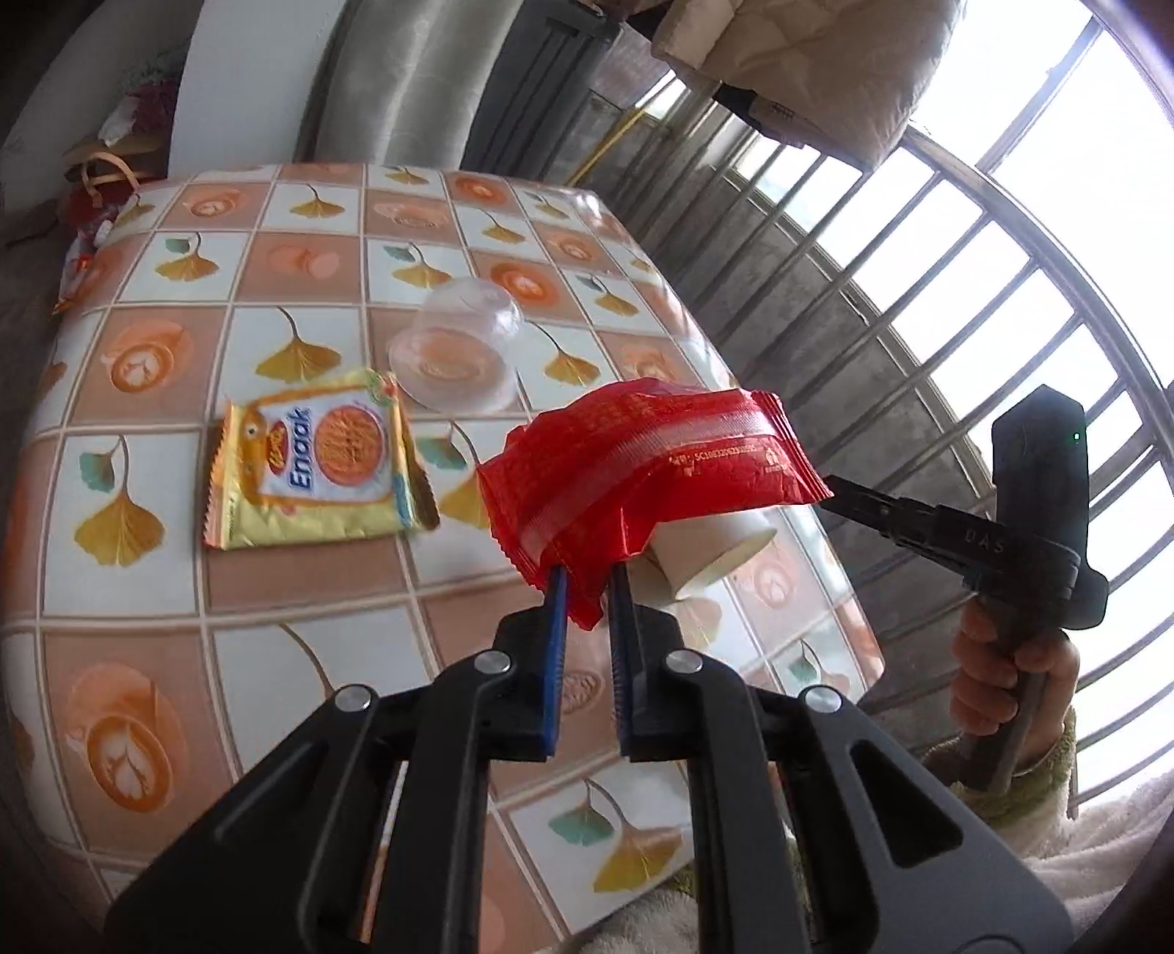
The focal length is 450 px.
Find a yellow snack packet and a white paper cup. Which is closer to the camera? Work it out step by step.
Yellow snack packet: pixel (312, 465), depth ≈ 18.0 cm
White paper cup: pixel (695, 551), depth ≈ 23.1 cm
Depths: 18.0 < 23.1
Closer: yellow snack packet
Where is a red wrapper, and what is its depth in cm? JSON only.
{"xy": [580, 485], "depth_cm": 12.3}
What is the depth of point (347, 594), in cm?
16.7
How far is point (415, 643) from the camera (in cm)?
17.1
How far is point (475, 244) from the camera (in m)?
0.374
